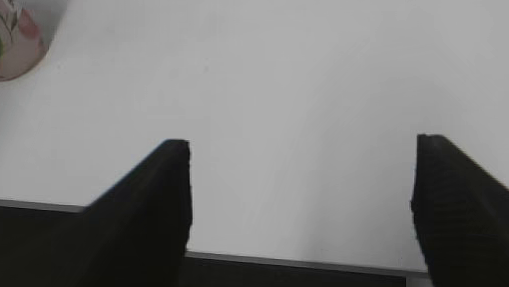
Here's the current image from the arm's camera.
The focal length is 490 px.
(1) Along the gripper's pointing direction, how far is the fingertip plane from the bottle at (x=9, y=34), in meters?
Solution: The bottle at (x=9, y=34) is 0.278 meters ahead.
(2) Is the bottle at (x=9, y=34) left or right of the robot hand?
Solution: That's left.
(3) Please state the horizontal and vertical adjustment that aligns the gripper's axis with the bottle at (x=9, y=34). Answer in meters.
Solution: Go 0.230 meters to the left and 0.063 meters down.
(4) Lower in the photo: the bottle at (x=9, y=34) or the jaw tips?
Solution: The jaw tips are lower in the photo.
